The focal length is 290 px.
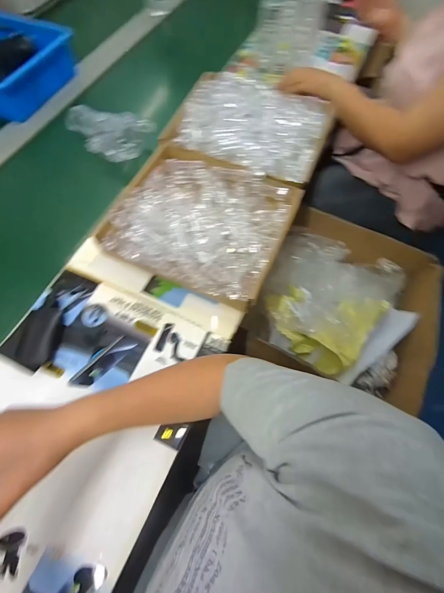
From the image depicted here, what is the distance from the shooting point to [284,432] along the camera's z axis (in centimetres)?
25.0

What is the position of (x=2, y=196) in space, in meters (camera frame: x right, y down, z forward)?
(-0.476, -0.217, 0.628)

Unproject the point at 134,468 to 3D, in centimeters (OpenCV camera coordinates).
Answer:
(-12.3, 24.4, 41.1)

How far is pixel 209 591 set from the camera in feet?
0.82

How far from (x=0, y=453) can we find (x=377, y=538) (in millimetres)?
322

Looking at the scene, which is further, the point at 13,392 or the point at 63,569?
the point at 13,392

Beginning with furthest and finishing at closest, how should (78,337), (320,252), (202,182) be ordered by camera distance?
(320,252) → (202,182) → (78,337)

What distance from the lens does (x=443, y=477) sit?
0.566 ft

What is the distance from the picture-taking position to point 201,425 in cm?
54.9

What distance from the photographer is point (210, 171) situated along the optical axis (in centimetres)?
57.7

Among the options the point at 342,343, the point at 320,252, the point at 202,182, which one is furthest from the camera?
the point at 320,252

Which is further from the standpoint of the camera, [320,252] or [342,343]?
[320,252]

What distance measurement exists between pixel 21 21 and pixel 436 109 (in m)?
1.02

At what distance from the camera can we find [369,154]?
815 millimetres

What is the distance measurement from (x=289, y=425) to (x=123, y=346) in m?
0.32

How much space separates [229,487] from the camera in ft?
0.98

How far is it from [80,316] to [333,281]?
63.9cm

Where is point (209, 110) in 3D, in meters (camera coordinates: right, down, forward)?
(-0.027, -0.405, 0.631)

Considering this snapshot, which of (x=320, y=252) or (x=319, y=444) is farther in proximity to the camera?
(x=320, y=252)

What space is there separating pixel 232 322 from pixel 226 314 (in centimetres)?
1.8

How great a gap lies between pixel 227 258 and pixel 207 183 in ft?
0.59

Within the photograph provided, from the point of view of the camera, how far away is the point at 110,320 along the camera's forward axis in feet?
1.65

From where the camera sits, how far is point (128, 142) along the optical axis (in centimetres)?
64.0
